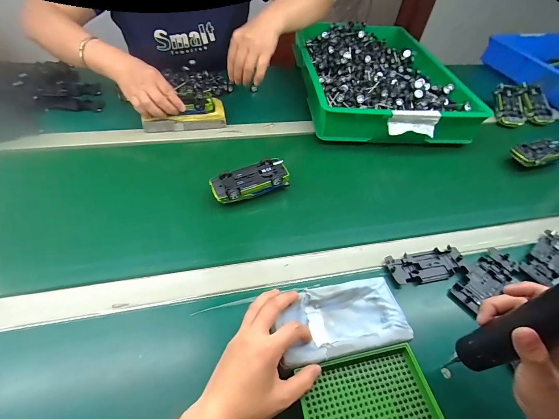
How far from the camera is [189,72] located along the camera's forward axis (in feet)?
2.315

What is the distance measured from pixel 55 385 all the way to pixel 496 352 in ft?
1.446

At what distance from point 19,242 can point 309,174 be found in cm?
59.0

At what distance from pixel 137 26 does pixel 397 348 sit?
0.831m

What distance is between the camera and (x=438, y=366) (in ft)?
1.143

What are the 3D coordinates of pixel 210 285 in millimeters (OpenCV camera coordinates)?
(-94, 103, 399)

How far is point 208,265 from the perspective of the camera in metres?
0.711

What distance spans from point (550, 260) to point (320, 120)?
1.476 ft

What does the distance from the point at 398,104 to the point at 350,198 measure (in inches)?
9.27

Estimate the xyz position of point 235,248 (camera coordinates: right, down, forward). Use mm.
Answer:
(-109, 98, 726)

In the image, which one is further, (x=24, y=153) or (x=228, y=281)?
(x=24, y=153)

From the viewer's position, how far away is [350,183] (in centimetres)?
69.4

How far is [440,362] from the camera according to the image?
352 millimetres

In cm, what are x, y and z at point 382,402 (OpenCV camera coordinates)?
(10.8, 20.3, 30.6)

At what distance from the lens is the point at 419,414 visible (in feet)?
0.990

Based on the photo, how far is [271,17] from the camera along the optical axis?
53.9 centimetres

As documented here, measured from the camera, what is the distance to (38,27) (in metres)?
0.548

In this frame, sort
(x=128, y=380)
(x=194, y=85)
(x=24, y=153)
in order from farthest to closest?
(x=194, y=85), (x=24, y=153), (x=128, y=380)

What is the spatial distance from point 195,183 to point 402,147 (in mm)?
501

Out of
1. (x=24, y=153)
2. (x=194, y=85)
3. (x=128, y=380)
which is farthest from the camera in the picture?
(x=194, y=85)

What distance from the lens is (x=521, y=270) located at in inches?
17.10

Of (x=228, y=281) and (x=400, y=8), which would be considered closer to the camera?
(x=228, y=281)

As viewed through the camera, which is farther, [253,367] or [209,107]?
[209,107]
